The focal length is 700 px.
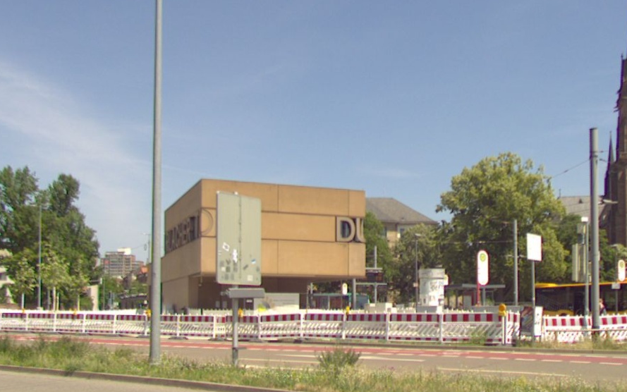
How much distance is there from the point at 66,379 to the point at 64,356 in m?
1.53

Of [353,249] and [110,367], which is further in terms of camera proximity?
[353,249]

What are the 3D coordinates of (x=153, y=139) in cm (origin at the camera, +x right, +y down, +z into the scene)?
(-324, -109, 1466)

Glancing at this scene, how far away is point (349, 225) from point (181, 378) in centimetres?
2715

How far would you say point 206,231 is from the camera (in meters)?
35.8

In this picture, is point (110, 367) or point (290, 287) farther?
point (290, 287)

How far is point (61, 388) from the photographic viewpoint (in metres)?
12.0

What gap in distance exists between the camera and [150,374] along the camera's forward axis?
12655mm

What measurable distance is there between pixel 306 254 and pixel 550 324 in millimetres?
17119

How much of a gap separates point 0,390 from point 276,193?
84.9 ft

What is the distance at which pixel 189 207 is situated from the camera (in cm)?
3895

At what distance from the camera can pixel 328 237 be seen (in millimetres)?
38095

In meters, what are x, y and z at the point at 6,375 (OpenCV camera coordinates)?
(-6.34, 3.60, 14.50)

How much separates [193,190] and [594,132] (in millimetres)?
21290

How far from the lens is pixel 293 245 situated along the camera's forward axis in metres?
37.3

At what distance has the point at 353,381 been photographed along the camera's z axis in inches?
464

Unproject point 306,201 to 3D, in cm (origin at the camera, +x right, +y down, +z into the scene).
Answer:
(-35, 33, 3796)

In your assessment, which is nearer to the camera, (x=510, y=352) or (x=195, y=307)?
(x=510, y=352)

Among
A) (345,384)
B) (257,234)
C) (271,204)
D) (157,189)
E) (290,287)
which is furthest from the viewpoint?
(290,287)

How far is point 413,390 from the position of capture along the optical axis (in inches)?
400

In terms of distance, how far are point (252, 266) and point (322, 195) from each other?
25.2m

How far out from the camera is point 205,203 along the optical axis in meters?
36.0

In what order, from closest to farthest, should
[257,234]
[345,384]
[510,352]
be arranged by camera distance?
1. [345,384]
2. [257,234]
3. [510,352]
